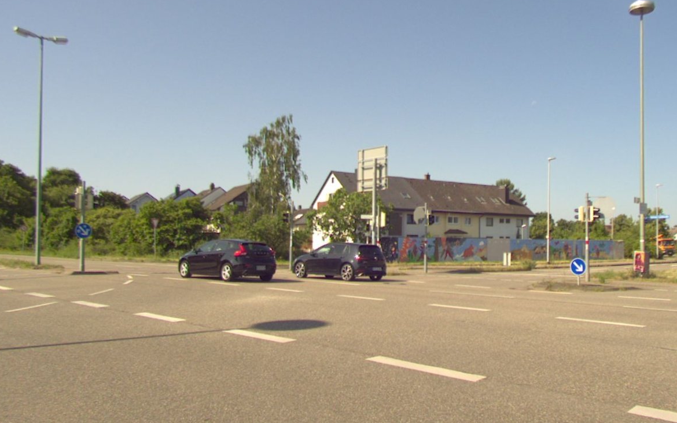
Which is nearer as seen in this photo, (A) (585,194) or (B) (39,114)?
(A) (585,194)

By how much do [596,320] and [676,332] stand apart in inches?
70.4

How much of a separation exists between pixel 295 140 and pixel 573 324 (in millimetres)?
47082

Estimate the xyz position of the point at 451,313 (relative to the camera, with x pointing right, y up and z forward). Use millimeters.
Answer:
(2127, -1886, 10724)

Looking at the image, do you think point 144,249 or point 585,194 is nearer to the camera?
point 585,194

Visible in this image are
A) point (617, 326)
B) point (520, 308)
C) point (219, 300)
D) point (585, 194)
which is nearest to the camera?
point (617, 326)

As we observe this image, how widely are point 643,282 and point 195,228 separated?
3581 centimetres

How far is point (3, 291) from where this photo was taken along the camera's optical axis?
16283 mm

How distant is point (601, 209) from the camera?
75.9 feet

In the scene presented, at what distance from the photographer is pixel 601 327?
9053 mm

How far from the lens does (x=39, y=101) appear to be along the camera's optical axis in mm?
27683

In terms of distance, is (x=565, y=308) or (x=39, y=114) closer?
(x=565, y=308)

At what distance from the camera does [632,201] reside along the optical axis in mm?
24290

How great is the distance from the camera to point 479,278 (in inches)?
1036

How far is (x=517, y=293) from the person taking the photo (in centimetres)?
1745

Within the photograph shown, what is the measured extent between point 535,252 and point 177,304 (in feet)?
156

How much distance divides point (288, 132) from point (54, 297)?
39184 mm

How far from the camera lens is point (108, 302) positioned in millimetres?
13057

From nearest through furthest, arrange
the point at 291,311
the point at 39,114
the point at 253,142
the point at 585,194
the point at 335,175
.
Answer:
the point at 291,311
the point at 585,194
the point at 39,114
the point at 253,142
the point at 335,175

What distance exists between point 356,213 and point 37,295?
3145 cm

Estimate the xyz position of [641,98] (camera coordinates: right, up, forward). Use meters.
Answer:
(13.75, 5.01, 25.14)

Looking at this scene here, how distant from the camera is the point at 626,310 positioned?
39.9ft

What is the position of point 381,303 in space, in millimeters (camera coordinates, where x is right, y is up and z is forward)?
(970, -1994, 12762)
